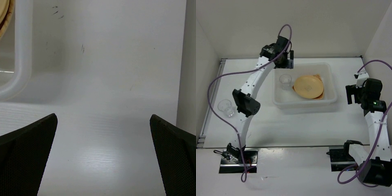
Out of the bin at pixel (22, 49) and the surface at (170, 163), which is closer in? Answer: The surface at (170, 163).
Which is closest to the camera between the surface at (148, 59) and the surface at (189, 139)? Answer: The surface at (189, 139).
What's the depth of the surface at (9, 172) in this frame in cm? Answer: About 8.3 centimeters.
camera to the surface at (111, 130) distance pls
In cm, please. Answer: About 34.6 centimeters.
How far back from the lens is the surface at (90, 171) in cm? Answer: About 34.2 centimeters.
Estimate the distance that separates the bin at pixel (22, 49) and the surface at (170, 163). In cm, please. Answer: About 19.7 centimeters.
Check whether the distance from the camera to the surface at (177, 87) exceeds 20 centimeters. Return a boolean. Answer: True
